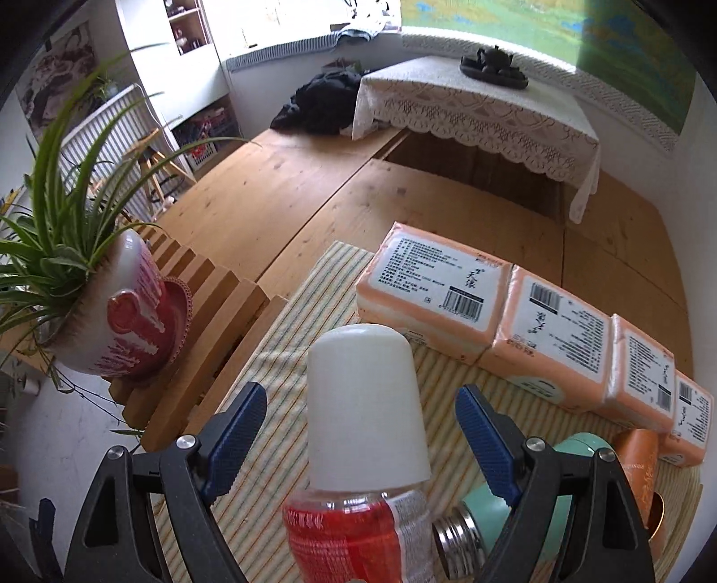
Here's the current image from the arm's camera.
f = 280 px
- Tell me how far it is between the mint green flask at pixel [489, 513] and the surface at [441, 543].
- I'd say 3 cm.
